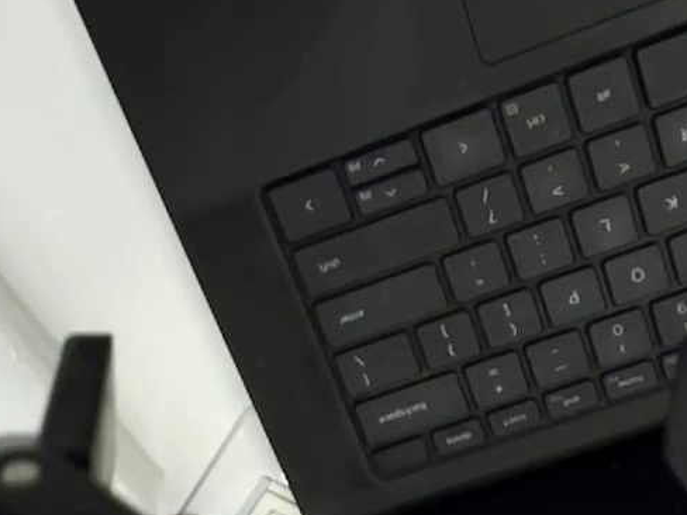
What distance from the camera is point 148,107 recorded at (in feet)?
0.92

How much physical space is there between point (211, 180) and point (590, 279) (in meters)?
0.12

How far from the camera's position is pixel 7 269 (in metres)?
0.30

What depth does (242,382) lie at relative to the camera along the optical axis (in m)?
0.31

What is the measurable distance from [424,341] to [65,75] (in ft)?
0.43

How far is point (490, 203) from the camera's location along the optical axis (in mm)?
303

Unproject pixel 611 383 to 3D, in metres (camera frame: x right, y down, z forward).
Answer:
(0.080, 0.038, 0.329)

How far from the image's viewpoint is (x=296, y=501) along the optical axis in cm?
33.1

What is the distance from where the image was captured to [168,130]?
11.12 inches

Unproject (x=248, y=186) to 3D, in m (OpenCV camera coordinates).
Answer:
(-0.027, -0.020, 0.291)

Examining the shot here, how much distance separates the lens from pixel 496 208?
30.4 cm

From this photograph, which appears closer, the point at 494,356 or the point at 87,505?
the point at 87,505

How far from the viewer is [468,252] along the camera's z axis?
30.7 centimetres

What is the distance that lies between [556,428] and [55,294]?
161mm

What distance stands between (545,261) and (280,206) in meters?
0.08

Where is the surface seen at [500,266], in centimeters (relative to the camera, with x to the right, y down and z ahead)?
(4.5, 0.3, 31.1)

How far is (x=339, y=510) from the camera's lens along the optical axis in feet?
1.09

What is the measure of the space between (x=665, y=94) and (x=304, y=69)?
0.10 meters

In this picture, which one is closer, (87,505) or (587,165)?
(87,505)

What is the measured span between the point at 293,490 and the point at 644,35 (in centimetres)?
16.8

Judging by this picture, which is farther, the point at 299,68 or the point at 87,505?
the point at 299,68
